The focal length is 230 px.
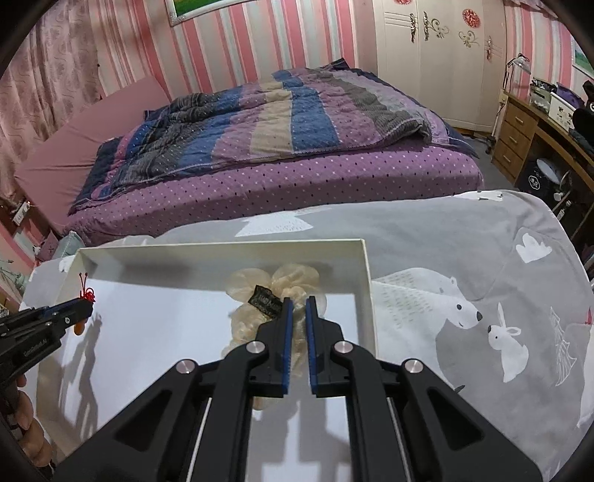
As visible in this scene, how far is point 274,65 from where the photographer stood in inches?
74.01

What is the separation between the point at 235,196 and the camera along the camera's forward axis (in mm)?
763

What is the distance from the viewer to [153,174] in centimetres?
84.3

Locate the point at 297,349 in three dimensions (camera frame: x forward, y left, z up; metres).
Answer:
(0.118, 0.000, -0.059)

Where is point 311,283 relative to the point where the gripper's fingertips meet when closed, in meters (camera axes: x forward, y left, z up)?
(0.015, -0.008, 0.011)

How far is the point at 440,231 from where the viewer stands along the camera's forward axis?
0.609 feet

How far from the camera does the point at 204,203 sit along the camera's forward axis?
778 millimetres

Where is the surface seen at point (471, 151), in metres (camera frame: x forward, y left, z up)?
(0.697, -0.731, 0.389)

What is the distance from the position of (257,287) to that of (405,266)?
0.117m

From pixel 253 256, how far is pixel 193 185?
0.759 m

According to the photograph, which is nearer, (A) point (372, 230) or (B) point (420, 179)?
(A) point (372, 230)

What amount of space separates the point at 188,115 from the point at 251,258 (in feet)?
4.846

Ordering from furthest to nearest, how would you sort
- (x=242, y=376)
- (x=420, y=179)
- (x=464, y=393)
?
(x=420, y=179), (x=464, y=393), (x=242, y=376)

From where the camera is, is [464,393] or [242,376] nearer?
[242,376]

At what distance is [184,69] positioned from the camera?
176.7 centimetres

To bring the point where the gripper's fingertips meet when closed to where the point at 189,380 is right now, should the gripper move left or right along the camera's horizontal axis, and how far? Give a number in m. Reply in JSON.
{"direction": "left", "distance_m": 0.034}

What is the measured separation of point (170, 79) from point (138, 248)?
2832 mm

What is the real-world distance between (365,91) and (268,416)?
1.454 metres

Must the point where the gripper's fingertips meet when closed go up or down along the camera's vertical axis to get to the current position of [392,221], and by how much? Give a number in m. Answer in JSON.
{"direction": "up", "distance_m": 0.057}

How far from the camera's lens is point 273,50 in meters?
1.737

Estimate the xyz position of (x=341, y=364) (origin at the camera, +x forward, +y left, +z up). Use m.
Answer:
(0.070, -0.015, -0.042)

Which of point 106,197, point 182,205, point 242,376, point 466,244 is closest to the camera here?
point 242,376

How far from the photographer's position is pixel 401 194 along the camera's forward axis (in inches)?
29.72

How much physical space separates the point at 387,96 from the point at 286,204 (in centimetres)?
91.5

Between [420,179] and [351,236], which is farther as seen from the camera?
[420,179]

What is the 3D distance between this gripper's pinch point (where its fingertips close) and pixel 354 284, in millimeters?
51

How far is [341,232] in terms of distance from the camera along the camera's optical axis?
0.199 m
